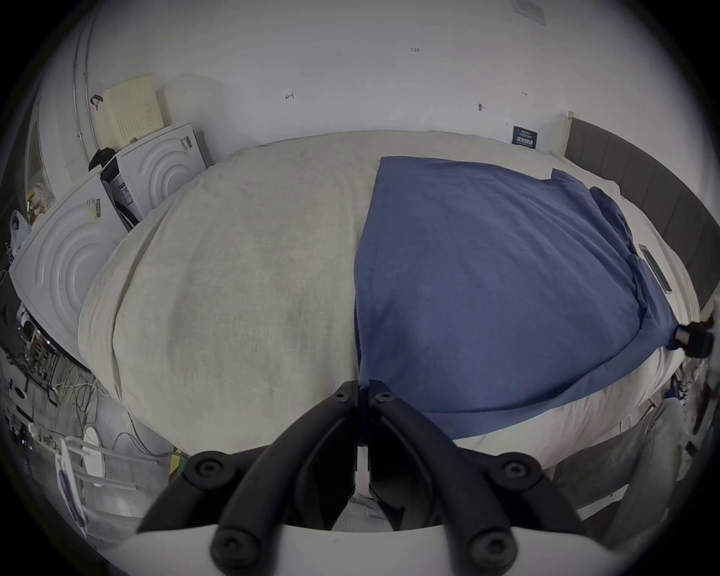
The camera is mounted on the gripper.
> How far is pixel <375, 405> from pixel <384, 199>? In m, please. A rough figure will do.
~0.28 meters
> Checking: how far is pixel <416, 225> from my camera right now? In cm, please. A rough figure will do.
~25 centimeters
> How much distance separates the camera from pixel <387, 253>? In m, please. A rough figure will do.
~0.22 meters
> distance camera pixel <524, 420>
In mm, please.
~114 millimeters
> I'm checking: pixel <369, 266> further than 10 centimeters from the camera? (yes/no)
yes
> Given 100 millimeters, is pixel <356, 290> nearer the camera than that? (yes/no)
no
